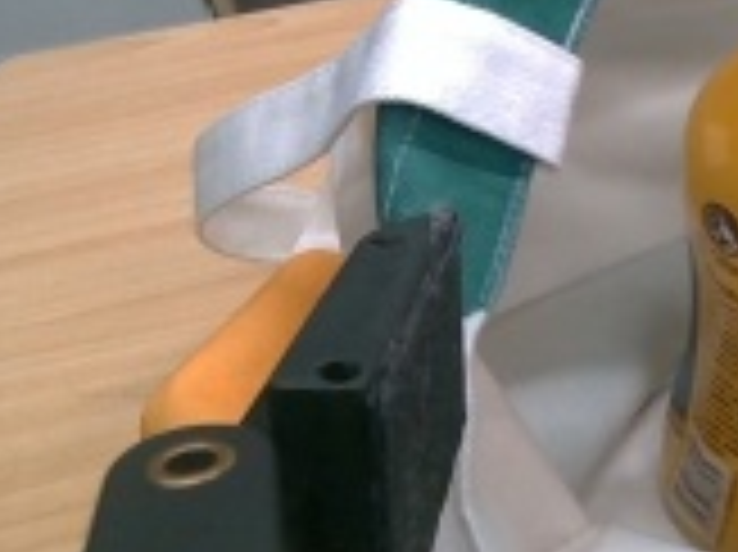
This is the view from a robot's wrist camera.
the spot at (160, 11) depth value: 1459mm
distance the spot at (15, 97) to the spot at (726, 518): 344mm
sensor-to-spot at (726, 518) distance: 225mm
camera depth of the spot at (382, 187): 178mm
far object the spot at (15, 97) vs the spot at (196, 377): the spot at (15, 97)
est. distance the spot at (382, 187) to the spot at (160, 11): 1362mm
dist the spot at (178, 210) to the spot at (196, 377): 162mm
